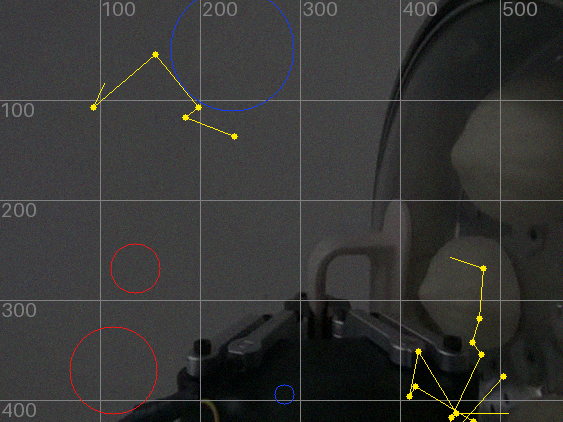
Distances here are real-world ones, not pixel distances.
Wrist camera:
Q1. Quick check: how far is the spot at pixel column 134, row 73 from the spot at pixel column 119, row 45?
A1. Around 3.7 cm.

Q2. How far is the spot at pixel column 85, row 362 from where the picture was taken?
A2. Around 49.3 cm.

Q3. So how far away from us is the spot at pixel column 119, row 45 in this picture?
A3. Around 46.7 cm.

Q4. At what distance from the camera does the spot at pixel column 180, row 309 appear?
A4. Around 48.8 cm.

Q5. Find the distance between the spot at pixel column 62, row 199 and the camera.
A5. Around 48.0 cm.

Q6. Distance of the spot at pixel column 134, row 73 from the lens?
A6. Around 46.8 cm.

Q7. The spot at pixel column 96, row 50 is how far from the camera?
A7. Around 46.7 cm.

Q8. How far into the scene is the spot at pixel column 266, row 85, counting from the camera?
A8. Around 46.9 cm.

